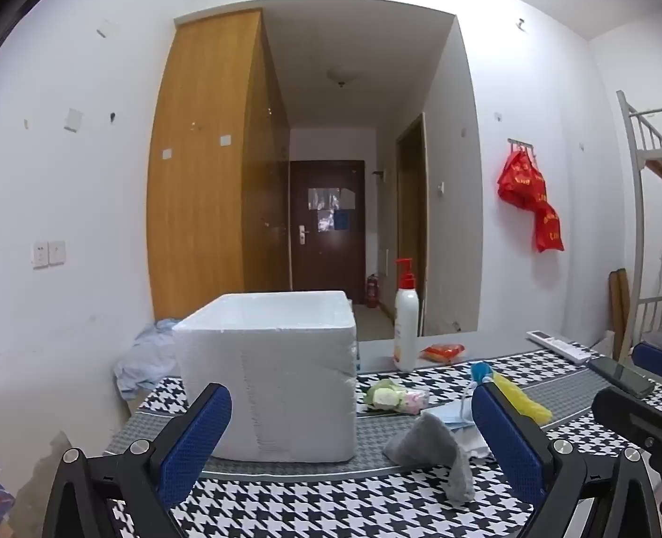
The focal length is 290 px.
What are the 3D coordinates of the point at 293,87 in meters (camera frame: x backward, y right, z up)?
(-2.619, -0.419, 1.925)

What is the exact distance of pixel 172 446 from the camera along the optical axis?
6.3 centimetres

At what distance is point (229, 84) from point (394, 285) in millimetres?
2603

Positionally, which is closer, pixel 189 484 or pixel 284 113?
pixel 189 484

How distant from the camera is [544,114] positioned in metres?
1.335

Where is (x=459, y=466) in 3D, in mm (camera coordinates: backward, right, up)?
(-197, 115, -176)

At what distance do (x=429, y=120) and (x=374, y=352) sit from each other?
2096 millimetres

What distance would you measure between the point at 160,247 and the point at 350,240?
290.3cm

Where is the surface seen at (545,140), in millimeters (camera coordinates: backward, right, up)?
(-1354, 1341, 877)

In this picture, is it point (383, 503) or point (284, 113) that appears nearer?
point (383, 503)

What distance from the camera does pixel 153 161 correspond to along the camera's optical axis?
136.5cm

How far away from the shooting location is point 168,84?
1.308m

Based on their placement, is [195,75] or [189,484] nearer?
[189,484]

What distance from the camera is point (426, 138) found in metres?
2.118

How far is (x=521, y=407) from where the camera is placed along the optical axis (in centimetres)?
26.0

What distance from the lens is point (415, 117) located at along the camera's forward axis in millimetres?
2304

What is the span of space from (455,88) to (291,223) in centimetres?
285.0

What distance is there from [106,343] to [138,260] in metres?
0.503

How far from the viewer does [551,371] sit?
0.406m

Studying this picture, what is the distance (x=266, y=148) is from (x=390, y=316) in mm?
2329

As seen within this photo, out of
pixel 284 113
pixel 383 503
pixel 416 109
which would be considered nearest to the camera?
pixel 383 503

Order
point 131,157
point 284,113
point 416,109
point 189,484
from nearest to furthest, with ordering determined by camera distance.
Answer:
point 189,484
point 131,157
point 416,109
point 284,113

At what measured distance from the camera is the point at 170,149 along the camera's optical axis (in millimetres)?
1366
